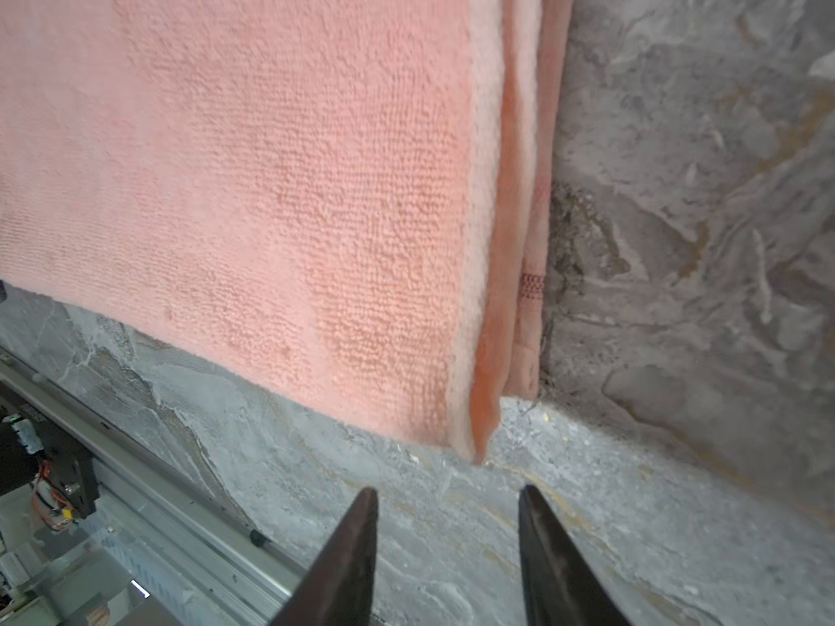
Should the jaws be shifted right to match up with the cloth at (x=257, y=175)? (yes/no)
no
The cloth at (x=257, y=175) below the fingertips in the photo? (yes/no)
No.
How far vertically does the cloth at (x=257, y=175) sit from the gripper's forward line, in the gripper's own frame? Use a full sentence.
In the wrist camera image, the vertical offset of the cloth at (x=257, y=175) from the gripper's pointing line is 7 centimetres up.
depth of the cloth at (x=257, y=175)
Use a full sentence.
Relative to the camera, the cloth at (x=257, y=175) sits at a depth of 11 centimetres.
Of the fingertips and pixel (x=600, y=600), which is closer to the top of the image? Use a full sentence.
The fingertips are nearer the top of the image than pixel (x=600, y=600).
